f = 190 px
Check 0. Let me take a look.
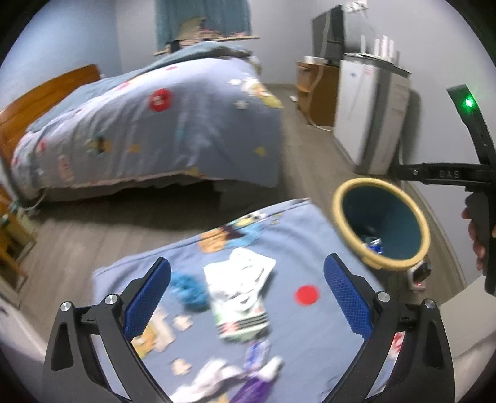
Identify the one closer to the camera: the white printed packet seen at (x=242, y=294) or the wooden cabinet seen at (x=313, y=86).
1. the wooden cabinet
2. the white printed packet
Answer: 2
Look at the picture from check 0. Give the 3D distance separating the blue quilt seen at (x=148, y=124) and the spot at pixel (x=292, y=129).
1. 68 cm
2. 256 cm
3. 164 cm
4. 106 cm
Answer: 4
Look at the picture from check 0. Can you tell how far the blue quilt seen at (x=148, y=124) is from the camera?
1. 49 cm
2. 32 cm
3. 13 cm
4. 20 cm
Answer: 1
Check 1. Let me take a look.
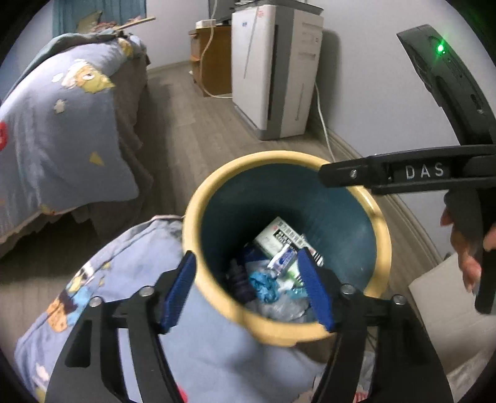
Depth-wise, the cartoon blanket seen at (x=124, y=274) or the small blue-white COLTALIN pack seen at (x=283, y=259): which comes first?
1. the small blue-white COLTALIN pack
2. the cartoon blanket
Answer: 2
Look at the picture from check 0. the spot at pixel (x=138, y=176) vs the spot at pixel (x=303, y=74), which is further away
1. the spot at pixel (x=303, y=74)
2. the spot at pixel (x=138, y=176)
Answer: 1
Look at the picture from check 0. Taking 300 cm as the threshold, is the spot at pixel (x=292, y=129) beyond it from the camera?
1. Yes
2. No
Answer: 2
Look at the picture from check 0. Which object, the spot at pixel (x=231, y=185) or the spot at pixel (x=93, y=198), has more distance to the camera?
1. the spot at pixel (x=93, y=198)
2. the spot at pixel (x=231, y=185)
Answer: 1
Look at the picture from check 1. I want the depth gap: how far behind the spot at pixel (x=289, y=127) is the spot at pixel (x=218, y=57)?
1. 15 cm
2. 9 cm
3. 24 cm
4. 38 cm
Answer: 1
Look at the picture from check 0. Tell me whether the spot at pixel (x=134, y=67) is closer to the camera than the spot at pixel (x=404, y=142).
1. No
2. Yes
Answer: 1
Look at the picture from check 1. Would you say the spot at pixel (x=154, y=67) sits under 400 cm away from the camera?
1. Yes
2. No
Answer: 1
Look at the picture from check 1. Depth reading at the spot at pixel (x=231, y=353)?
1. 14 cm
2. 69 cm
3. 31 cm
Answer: 1
